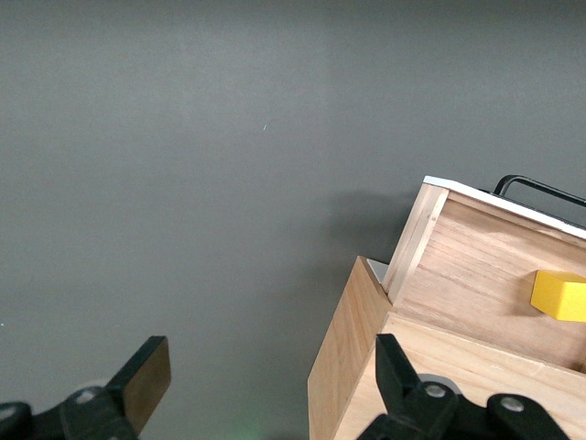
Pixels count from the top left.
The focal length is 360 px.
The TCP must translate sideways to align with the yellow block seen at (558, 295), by 323 mm right.
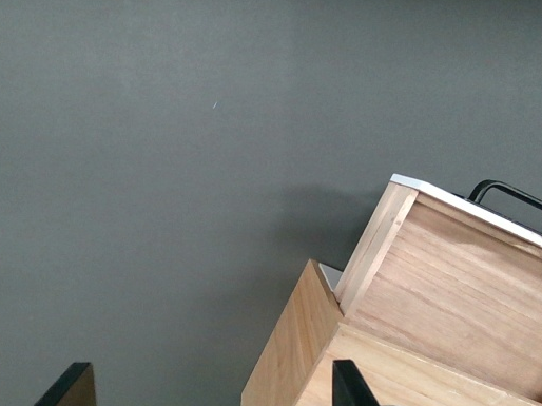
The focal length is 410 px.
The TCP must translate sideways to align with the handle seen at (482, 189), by 268 mm right.
